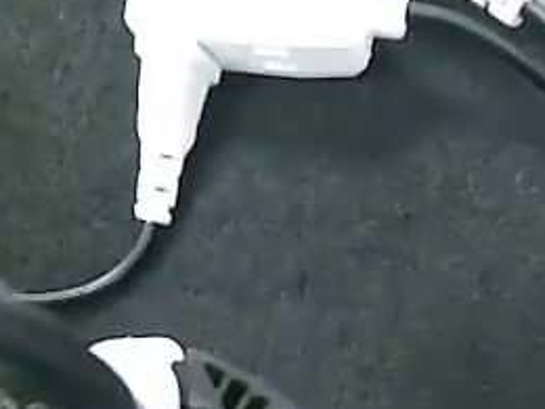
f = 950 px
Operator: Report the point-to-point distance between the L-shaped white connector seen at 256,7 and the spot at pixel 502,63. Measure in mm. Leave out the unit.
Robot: 58
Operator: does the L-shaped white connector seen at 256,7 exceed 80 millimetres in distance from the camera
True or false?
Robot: true
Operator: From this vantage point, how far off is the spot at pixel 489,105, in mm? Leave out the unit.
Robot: 212
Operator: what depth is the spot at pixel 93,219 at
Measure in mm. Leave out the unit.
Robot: 210
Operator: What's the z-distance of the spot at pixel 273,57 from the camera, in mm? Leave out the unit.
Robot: 201
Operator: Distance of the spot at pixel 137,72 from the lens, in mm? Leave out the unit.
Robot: 220
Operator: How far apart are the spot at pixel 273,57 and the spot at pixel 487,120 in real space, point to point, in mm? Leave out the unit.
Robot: 49
